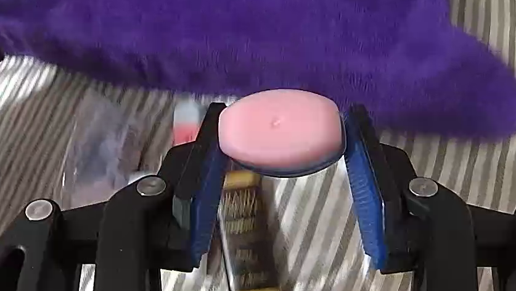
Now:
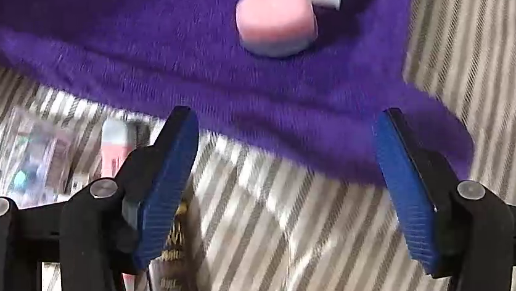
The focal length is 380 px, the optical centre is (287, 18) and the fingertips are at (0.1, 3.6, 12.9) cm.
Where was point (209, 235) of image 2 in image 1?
[284, 202]
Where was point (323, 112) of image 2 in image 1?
[384, 69]
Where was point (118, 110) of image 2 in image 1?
[190, 93]
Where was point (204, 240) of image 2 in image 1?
[279, 208]
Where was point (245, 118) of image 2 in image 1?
[313, 81]
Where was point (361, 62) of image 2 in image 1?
[411, 24]
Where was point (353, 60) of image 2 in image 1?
[404, 24]
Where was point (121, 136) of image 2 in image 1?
[194, 115]
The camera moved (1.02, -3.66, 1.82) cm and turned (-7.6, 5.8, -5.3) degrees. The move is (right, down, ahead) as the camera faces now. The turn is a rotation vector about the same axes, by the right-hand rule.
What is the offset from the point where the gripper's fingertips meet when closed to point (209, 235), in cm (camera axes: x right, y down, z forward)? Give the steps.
In image 1: (284, 202)
Lens distortion: too large to triangulate
Estimated depth ≈ 14.9 cm
Right of the camera ≈ -3.5 cm
Down from the camera ≈ 9.8 cm
Offset = (right, down, depth) − fingertips = (-3.5, 9.8, 14.9) − (0.1, 3.6, 12.9) = (-3.6, 6.2, 2.0) cm
Between the fingers? no
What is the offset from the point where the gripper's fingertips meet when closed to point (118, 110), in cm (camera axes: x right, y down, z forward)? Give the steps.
In image 1: (190, 93)
Lens distortion: significant, but it mostly cancels in the depth
With the camera's turn undone = (190, 93) rotated by (7.6, -5.8, 5.3) degrees = (145, 32)
Disparity in y = 32 − 110 = -78 px
Pixels from centre = 32 − 18 = 14 px
Depth = (focal length × move down − pixels from centre × move ahead) / disparity = (380 × (-3.66) − 14 × 1.82) / (-78) = (-1390.8 − 25.48) / (-78) = -1416.28 / (-78) = 18.2 cm
Right of the camera ≈ -8.9 cm
Down from the camera ≈ 4.9 cm
Offset = (right, down, depth) − fingertips = (-8.9, 4.9, 18.2) − (0.1, 3.6, 12.9) = (-9.0, 1.3, 5.3) cm
Between the fingers? no
